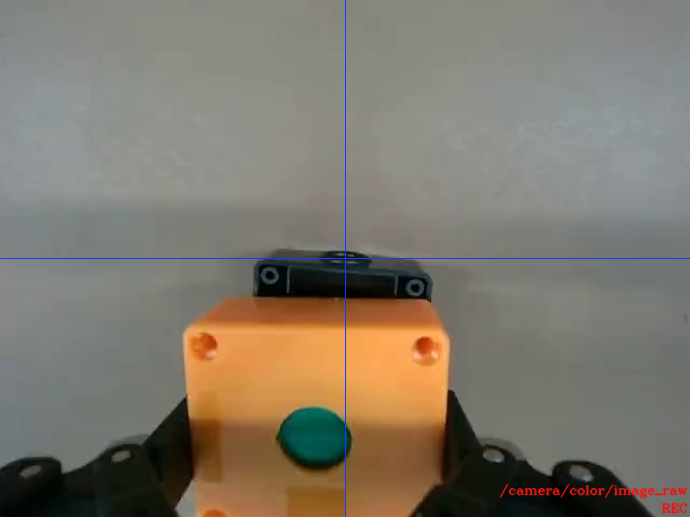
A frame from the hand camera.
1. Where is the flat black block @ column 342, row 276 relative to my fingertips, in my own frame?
0.6 centimeters right / 4.5 centimeters up / 1.1 centimeters forward
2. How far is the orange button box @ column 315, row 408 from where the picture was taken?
12.3 centimeters
